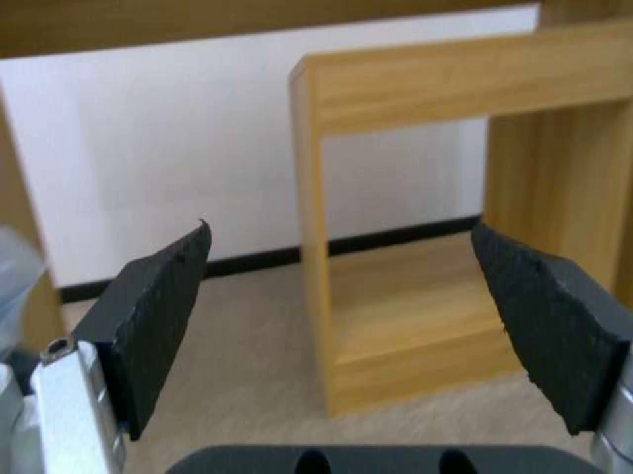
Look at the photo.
viewer distance to pixel column 285, row 318 (cm)	91.1
z offset pixel column 579, row 253 from pixel column 515, row 85 (cm)	14.3
nearer of pixel column 469, row 60 and pixel column 72, row 70	pixel column 469, row 60
pixel column 465, row 183 observed depth (cm)	124.3
pixel column 268, row 184 depth value (cm)	114.9
distance between pixel column 515, row 85 and pixel column 72, row 70 (cm)	118.6
est. distance pixel column 465, row 183 to pixel column 268, row 184 (cm)	76.1
